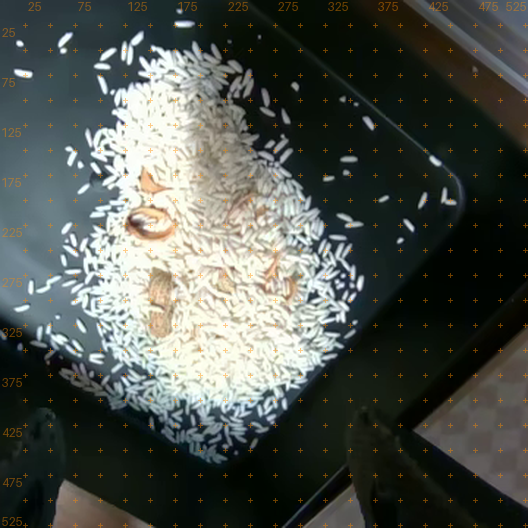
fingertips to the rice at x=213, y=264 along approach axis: 3.9 inches
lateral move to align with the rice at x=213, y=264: right by 0.2 inches
